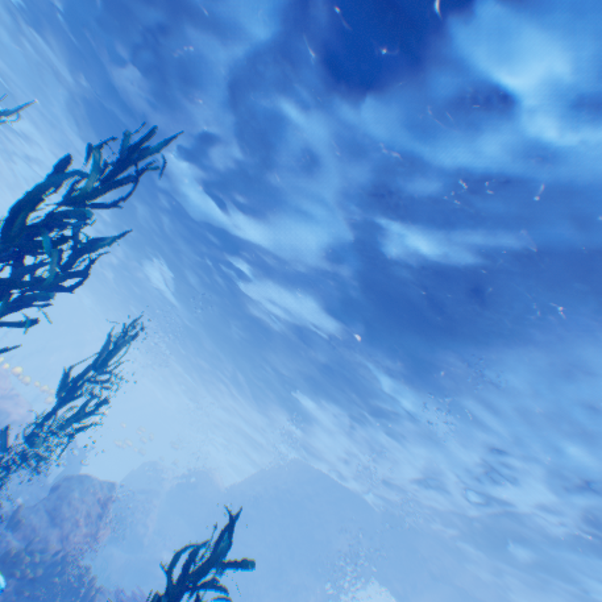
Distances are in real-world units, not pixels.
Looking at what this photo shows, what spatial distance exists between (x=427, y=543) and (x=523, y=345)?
17.9 meters

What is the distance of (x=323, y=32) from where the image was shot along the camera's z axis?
7.32m

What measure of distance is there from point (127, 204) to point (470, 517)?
774 inches

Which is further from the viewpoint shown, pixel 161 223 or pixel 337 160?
pixel 161 223

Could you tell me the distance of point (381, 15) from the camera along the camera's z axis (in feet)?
21.6

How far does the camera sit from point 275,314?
54.1ft

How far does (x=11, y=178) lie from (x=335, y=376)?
93.6 feet

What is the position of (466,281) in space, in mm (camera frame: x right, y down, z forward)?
(3501, -453, 9410)

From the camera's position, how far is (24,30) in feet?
44.3

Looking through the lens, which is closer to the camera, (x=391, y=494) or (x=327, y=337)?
(x=327, y=337)

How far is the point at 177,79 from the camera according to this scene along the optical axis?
34.4 ft

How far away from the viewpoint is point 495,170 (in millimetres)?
7308

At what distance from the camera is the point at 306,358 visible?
17.6m

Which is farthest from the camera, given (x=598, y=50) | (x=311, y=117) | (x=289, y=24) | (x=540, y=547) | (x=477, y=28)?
(x=540, y=547)

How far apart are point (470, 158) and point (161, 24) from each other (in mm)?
7736

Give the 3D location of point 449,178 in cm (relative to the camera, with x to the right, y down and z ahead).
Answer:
(268, -226, 791)

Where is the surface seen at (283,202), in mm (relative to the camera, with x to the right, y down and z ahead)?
(-511, -2705, 11332)

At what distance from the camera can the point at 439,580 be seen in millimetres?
22322

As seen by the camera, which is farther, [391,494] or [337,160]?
[391,494]

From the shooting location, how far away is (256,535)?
27.0 m

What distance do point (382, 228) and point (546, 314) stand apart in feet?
11.9

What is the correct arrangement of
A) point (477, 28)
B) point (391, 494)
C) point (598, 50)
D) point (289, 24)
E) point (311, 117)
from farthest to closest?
point (391, 494), point (311, 117), point (289, 24), point (477, 28), point (598, 50)

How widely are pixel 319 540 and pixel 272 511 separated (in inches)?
136
